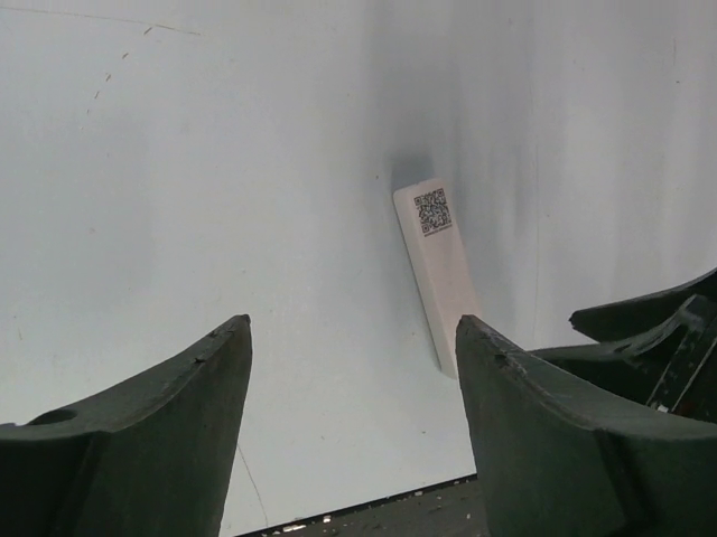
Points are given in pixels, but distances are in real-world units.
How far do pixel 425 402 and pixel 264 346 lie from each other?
0.137 metres

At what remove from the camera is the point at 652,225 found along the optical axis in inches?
19.06

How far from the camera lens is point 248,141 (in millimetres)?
296

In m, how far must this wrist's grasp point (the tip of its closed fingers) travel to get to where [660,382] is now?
0.162

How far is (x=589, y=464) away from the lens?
6.5cm

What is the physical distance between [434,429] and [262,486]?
137mm

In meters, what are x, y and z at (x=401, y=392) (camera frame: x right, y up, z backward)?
(0.032, -0.092, -0.359)

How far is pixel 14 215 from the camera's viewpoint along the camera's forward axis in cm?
24.4

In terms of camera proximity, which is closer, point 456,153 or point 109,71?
point 109,71

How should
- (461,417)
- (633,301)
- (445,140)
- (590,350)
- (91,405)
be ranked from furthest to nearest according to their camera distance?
(461,417) → (445,140) → (633,301) → (590,350) → (91,405)

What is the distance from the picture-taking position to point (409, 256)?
354mm

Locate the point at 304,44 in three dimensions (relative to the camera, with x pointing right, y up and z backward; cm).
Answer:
(-3.5, 14.4, -30.8)

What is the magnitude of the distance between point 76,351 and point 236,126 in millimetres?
157

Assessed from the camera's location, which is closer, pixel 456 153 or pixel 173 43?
pixel 173 43

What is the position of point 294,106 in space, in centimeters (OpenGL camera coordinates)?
(-4.1, 10.3, -30.8)

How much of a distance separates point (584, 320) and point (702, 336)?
0.129 meters

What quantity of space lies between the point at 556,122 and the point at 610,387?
0.836 ft

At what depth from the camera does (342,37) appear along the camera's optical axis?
12.59 inches

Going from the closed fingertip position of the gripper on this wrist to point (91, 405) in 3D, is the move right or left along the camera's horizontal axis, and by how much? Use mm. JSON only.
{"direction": "left", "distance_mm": 45}

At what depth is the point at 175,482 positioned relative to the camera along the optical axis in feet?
0.289

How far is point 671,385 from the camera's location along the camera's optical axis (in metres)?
0.219

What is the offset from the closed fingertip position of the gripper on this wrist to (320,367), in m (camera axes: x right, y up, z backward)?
(-0.024, -0.048, -0.178)

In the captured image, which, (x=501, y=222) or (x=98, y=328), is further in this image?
(x=501, y=222)

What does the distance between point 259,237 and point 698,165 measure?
487 millimetres

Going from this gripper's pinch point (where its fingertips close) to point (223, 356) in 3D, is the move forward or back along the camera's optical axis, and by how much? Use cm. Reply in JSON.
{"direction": "back", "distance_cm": 3.1}

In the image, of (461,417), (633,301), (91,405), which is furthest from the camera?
(461,417)

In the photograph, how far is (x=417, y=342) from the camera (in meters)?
0.362
